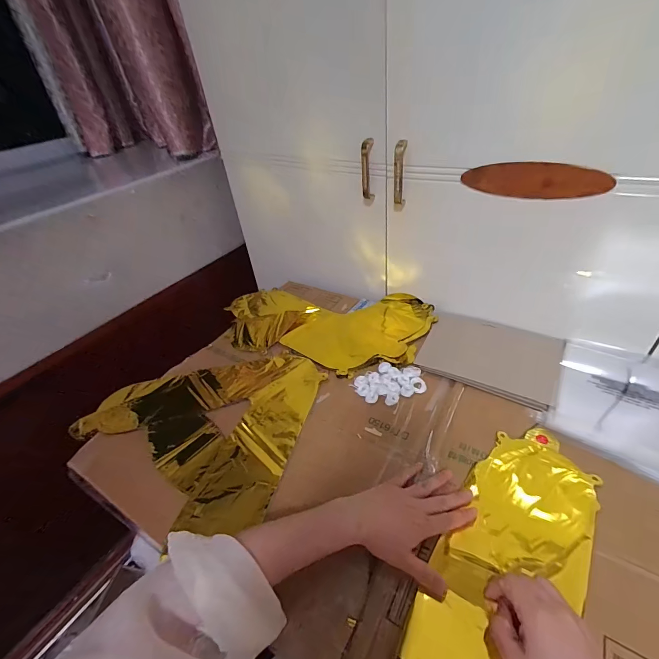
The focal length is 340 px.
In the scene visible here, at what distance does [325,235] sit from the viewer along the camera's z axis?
104.8 centimetres

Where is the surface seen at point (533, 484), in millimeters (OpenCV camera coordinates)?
(255, 193, 430)

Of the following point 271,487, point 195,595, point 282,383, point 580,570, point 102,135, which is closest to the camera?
point 195,595

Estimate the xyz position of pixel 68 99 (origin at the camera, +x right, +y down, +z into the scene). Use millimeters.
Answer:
(-891, -784, 1176)

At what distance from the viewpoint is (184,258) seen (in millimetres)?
1153

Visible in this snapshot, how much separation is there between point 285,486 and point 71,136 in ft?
4.503

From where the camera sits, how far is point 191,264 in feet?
3.865

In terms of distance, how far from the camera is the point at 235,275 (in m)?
1.051

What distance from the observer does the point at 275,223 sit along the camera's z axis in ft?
3.298

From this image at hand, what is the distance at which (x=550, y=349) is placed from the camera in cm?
62.2

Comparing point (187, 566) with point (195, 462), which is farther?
point (195, 462)

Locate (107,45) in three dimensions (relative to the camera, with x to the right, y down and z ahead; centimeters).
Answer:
(-76.1, -97.5, 118.5)

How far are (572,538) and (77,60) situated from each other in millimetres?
1751

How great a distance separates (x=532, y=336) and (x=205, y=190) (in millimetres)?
984

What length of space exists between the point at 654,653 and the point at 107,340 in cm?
103.2

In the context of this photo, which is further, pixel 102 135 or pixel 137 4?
pixel 102 135

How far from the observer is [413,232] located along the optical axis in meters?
0.666

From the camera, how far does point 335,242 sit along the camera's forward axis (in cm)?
105.8

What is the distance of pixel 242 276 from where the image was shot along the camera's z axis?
3.468 feet

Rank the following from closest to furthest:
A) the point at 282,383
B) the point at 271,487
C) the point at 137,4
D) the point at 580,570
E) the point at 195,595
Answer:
1. the point at 195,595
2. the point at 580,570
3. the point at 271,487
4. the point at 282,383
5. the point at 137,4

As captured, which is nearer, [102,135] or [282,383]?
[282,383]

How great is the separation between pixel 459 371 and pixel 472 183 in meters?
0.355

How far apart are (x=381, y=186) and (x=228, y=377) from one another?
45.3cm
